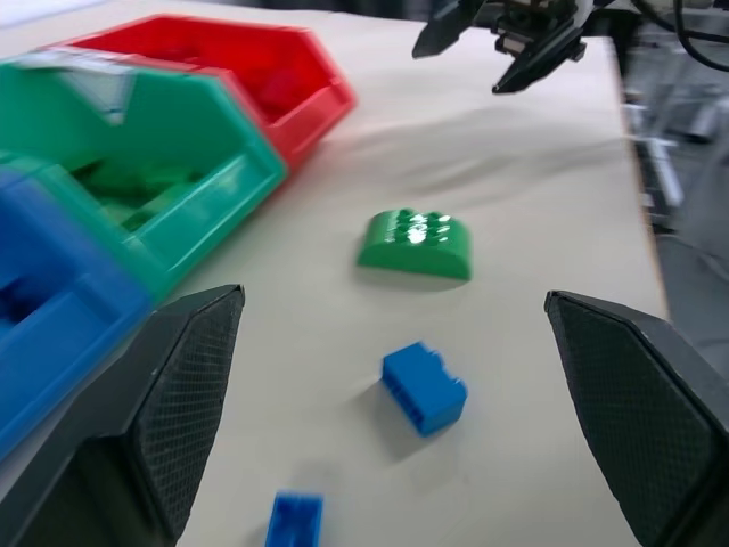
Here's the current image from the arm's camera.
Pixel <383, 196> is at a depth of 30.9 cm.
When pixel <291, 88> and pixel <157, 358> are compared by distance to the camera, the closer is pixel <157, 358>.
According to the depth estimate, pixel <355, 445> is 17.2 cm from the camera.
